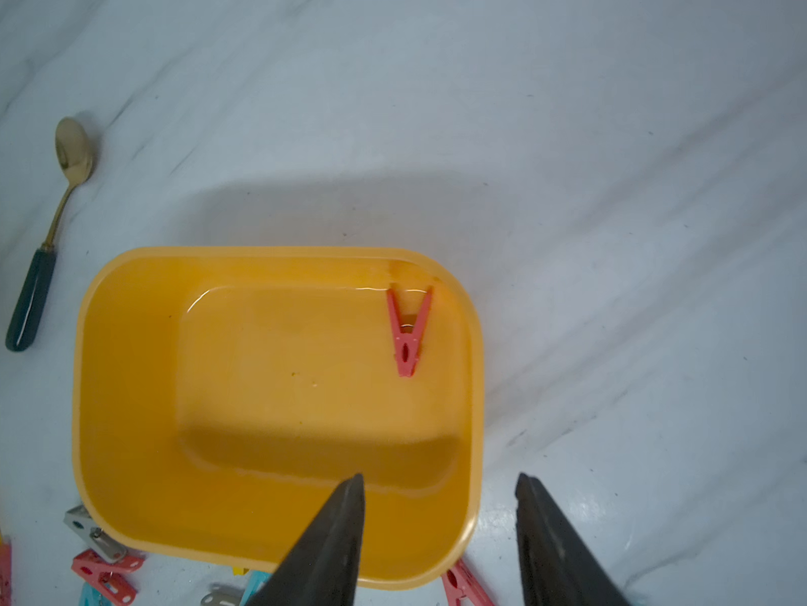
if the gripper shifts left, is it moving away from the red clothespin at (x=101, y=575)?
no

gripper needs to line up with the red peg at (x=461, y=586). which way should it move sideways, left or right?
right

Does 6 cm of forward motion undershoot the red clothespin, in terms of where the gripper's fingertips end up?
yes

